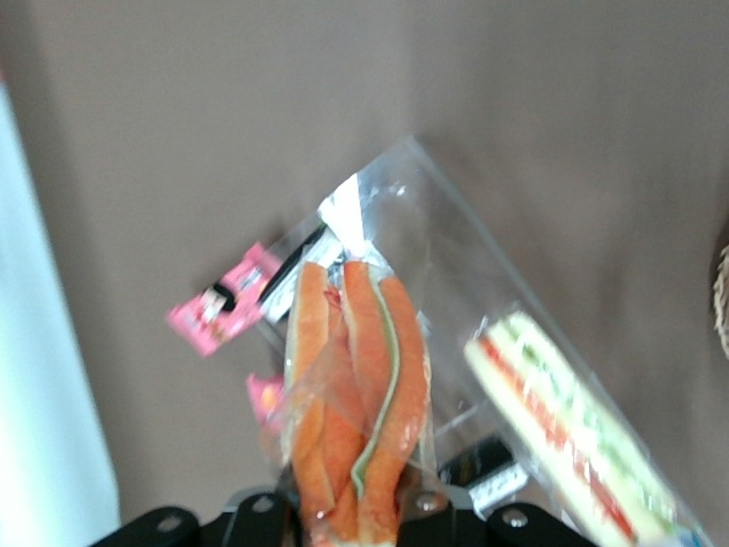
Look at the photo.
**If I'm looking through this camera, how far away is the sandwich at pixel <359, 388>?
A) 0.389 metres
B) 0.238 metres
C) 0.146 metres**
C) 0.146 metres

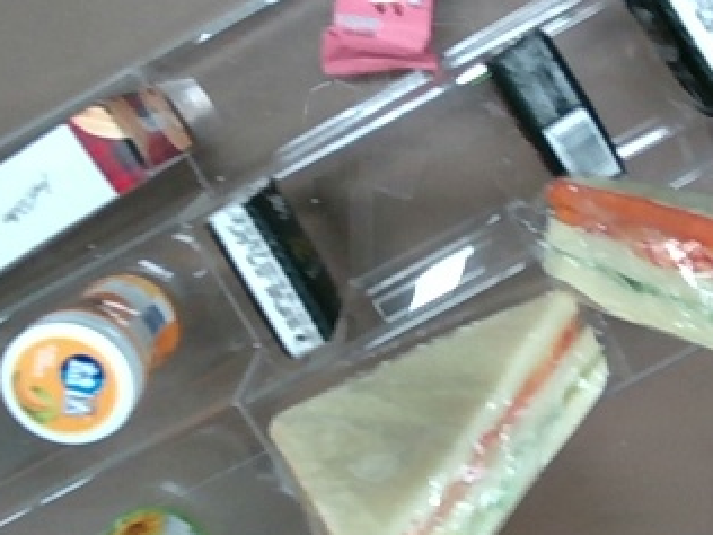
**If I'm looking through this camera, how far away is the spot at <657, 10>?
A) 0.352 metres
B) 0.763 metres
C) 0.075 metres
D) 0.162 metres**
A) 0.352 metres

